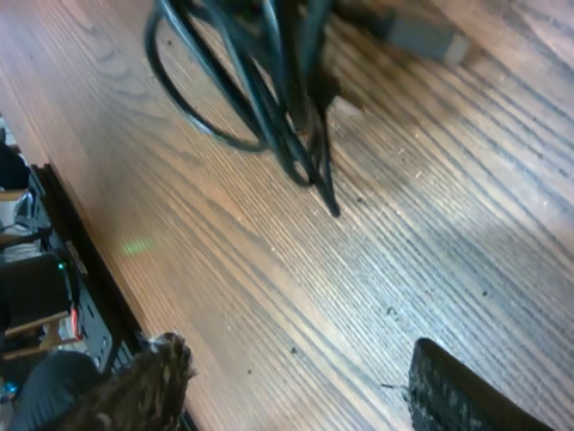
Input: quick q: pixel [257, 218] under 10 cm from the cam? Yes or no?
Output: no
Input: i need the depth for pixel [368, 117]
(in centimeters) Leave out the unit.
Output: 17.5
Input: Now determine: pixel [246, 400] or pixel [92, 37], which is farther from the camera?
Output: pixel [92, 37]
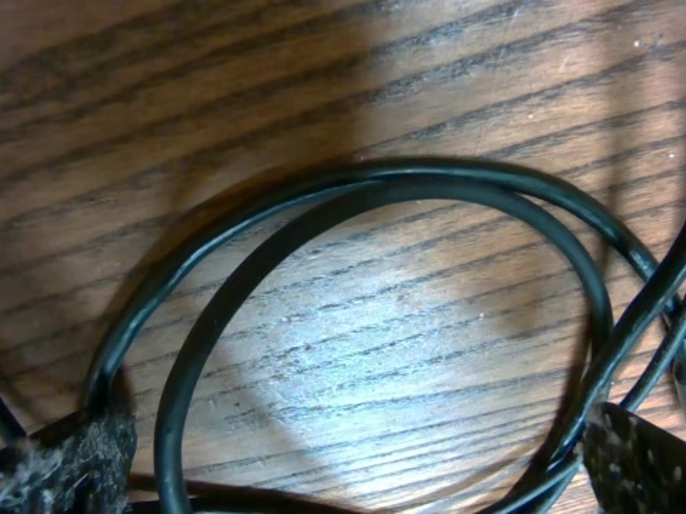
Input: quick q: pixel [207, 50] under 5 cm from the cam? Yes or no?
Output: no
Input: i need the depth for pixel [297, 281]
(in centimeters) Leave out the unit.
Output: 9.3
Input: Now determine: pixel [386, 394] or pixel [0, 183], which is farther from the camera?
Output: pixel [386, 394]
